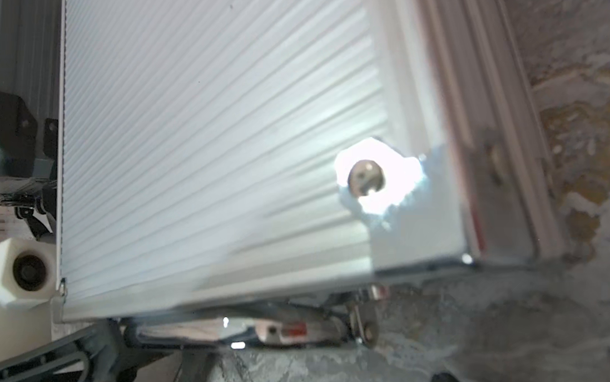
The spot at <350, 214> lies at roughly 6.7 centimeters from the camera.
Taking depth into account, the spot at <315, 213> and the spot at <130, 182> are 9.3 centimeters apart.
The camera is separated from the spot at <89, 329> by 14.3 centimeters.
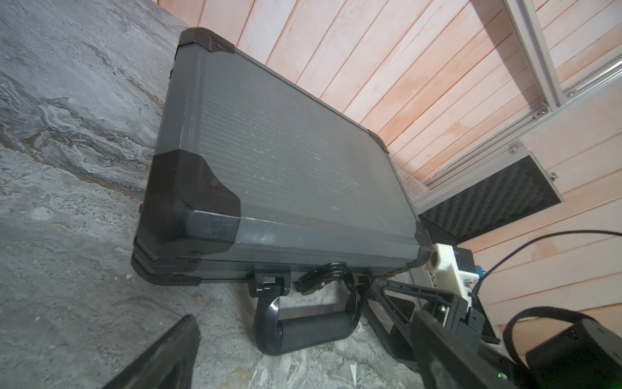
The spot at <311, 103> lies at roughly 26.9 centimeters from the camera.
Taking depth into account, the spot at <448, 17> and the spot at <421, 32> are 5.4 centimeters apart.
The camera is separated from the spot at <78, 16> by 25.6 centimeters.
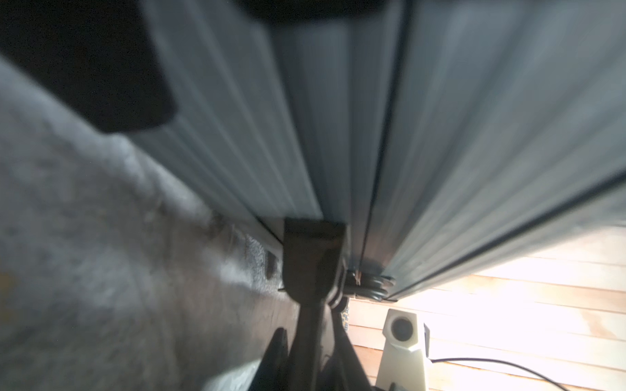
The spot at <192, 223> lies at roughly 6.7 centimeters from the camera.
Taking depth into account, the spot at <411, 381> and the spot at <297, 298> are 20.1 centimeters apart.
The camera is separated from the spot at <314, 367> by 6.2 centimeters.
